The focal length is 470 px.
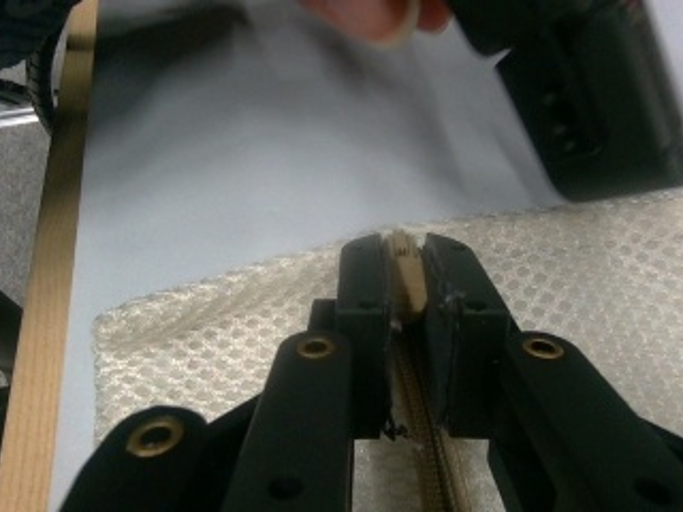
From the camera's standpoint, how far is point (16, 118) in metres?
1.060

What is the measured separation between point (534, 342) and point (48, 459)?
0.126 meters

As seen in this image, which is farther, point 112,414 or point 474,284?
point 112,414

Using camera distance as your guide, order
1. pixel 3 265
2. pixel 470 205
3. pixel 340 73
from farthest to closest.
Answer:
1. pixel 3 265
2. pixel 340 73
3. pixel 470 205

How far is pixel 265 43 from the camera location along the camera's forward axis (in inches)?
6.50

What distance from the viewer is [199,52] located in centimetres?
16.6

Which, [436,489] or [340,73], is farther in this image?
[340,73]

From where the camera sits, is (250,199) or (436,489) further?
(250,199)

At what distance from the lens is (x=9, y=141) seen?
1.024 m

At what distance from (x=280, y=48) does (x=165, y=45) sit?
0.043m

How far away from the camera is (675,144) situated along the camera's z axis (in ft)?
0.270

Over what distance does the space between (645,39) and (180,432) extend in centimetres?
9.4

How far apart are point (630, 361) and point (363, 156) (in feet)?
0.285

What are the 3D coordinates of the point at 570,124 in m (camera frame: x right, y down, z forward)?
(0.043, -0.024, 0.084)

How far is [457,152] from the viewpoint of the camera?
5.36 inches

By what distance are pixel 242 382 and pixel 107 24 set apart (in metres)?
0.157

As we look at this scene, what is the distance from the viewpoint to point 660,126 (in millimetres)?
79

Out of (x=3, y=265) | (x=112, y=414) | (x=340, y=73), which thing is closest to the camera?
(x=112, y=414)

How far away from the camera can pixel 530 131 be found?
0.296 ft

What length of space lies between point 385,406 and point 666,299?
0.078 meters

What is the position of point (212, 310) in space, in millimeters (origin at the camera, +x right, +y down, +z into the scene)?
(-31, 13, 113)

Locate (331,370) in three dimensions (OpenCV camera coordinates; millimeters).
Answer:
(-1, 16, 64)

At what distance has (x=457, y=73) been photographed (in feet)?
0.495
